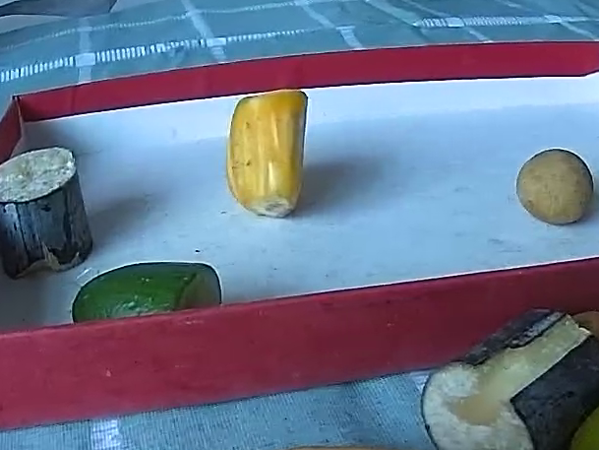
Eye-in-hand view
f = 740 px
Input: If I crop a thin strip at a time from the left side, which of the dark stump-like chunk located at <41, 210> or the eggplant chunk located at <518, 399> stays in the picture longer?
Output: the eggplant chunk
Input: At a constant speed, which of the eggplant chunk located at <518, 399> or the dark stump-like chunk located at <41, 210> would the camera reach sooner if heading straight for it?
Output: the eggplant chunk
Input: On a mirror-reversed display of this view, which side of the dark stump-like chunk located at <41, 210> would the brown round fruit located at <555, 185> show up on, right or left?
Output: left
